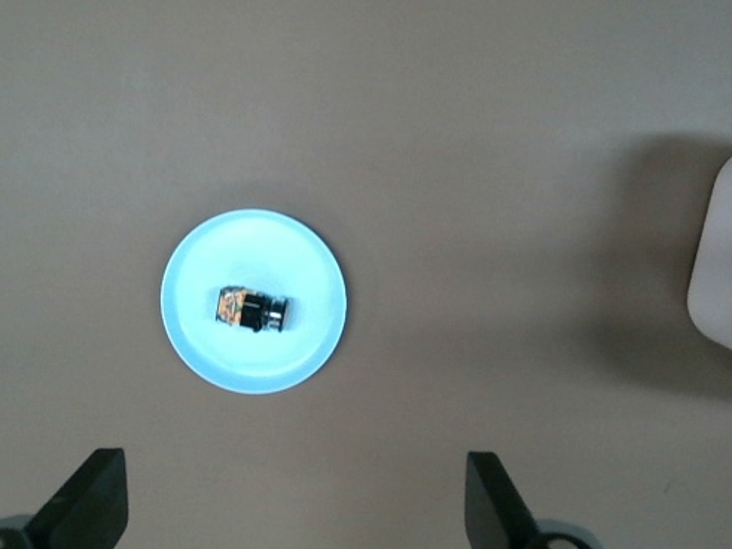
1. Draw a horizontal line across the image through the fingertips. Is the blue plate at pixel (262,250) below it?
No.
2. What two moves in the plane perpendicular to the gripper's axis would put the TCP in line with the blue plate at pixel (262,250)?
Left by 61 millimetres, up by 40 millimetres.
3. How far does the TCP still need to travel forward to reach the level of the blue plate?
423 millimetres.
